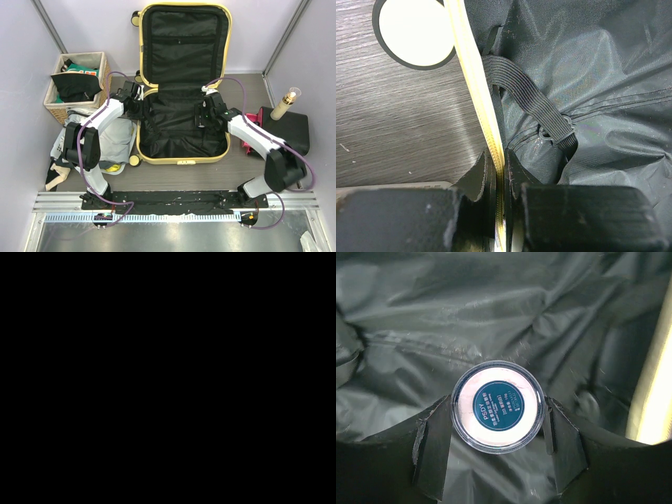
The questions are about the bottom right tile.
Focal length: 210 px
So how far is the spot at <648, 414> from the small round jar at <496, 406>?
=> Around 3.9 inches.
Tell me the distance from the camera to the spot at <649, 401>.
=> The depth is 5.3 inches.
Please identify which of the small round jar at <496, 406> and the spot at <521, 477> is nearest the camera.
=> The small round jar at <496, 406> is closest.
Is it more than 9 inches from the camera to the spot at <650, 299>? True or false?
=> false
Estimate how far from the lens the spot at <566, 410> is.
=> It's 4.5 inches away.
Which one is closer up, the spot at <379, 408> or the spot at <524, 389>?
=> It looks like the spot at <524, 389> is nearer.
depth of the spot at <648, 414>
=> That's 5.3 inches.
